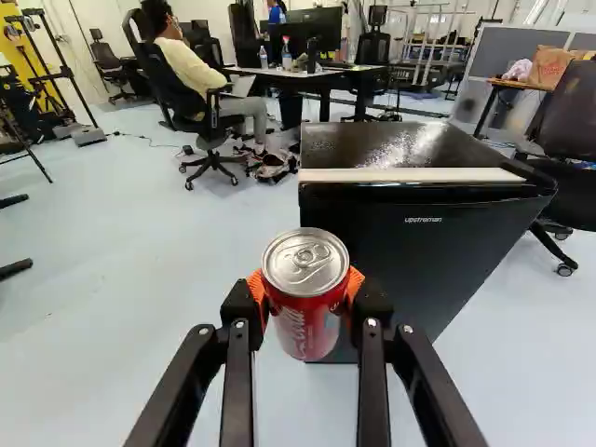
In this picture, how far from the camera is the spot at pixel x=303, y=79?
Approximately 1.57 m.
Would you say the spot at pixel x=361, y=292 or the spot at pixel x=118, y=395 is farther from the camera?
The spot at pixel x=118, y=395.
Need depth of the spot at pixel x=83, y=117 from the camera.
Approximately 3.95 m.
how far apart the spot at pixel x=118, y=395 and the spot at pixel x=361, y=292
Approximately 1.14 m.
Could you estimate how far the spot at pixel x=246, y=237 is from the camera?
Approximately 1.47 m.
